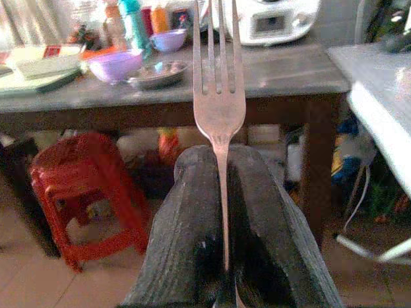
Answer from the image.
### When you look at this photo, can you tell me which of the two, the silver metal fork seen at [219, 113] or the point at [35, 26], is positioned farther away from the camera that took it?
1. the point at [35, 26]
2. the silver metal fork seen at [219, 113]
1

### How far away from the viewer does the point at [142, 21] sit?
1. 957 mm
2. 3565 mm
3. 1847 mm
1

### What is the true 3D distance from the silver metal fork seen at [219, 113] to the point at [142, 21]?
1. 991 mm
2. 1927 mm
1

